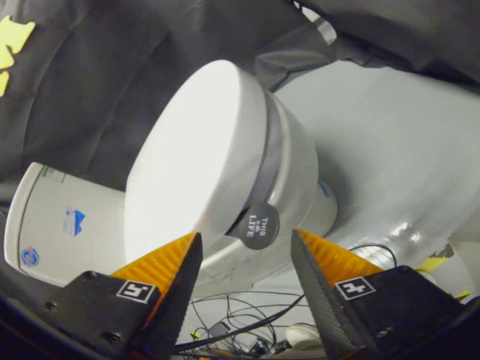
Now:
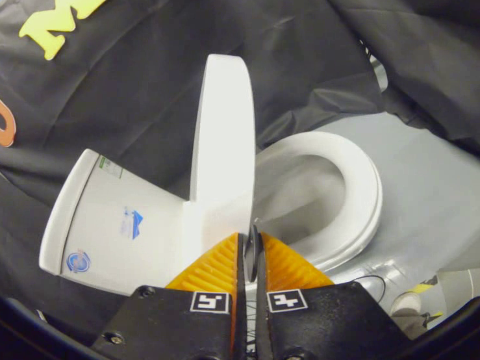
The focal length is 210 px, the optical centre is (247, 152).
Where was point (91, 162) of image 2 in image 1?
[35, 174]
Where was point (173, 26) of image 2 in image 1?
[97, 34]
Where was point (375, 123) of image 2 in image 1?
[329, 74]
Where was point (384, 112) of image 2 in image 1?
[337, 60]
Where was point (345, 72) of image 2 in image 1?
[281, 30]
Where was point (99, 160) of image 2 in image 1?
[42, 170]
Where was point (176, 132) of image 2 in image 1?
[129, 131]
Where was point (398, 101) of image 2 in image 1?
[350, 46]
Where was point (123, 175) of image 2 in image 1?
[65, 179]
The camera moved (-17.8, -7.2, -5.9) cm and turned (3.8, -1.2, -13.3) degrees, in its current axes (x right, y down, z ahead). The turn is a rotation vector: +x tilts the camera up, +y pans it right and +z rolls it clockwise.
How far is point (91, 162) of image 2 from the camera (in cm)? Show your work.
In image 1: (35, 174)
Lens distortion: too large to triangulate
Depth: about 39.9 cm
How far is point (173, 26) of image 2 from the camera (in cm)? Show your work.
In image 1: (97, 34)
Lens distortion: too large to triangulate
Depth: about 67.0 cm
